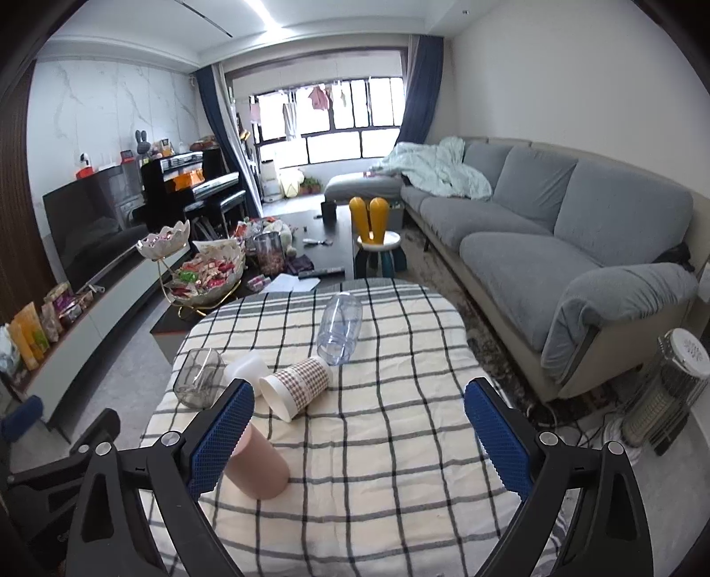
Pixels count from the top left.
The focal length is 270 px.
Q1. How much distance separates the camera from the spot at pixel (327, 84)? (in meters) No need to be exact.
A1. Looks like 3.10 m.

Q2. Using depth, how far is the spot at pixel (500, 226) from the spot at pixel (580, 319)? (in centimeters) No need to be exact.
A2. They're about 93 cm apart.

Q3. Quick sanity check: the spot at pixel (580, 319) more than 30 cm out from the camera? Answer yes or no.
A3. Yes

